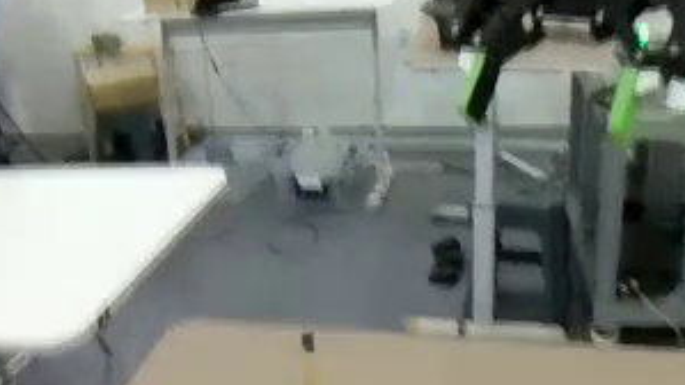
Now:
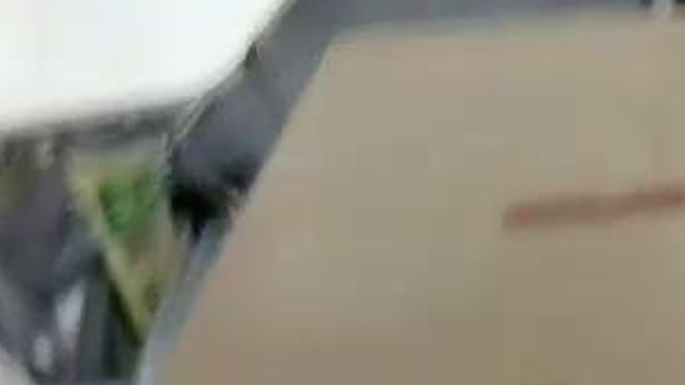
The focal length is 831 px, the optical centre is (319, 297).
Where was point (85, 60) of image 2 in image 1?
out of view
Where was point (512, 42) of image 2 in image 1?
[325, 347]
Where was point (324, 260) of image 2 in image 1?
out of view
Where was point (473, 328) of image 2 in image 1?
out of view
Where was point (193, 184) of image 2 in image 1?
out of view
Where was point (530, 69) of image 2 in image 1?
[336, 374]
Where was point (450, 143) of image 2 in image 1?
out of view
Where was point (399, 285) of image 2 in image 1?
out of view
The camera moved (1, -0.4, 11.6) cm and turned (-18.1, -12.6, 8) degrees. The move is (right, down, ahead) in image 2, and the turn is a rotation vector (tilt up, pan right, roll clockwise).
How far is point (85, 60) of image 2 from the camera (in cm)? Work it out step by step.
In image 1: out of view, so can't triangulate
Depth ~ 98.1 cm
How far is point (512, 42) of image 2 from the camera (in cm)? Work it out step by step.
In image 1: (325, 347)
Lens distortion: too large to triangulate
Depth ~ 71.6 cm
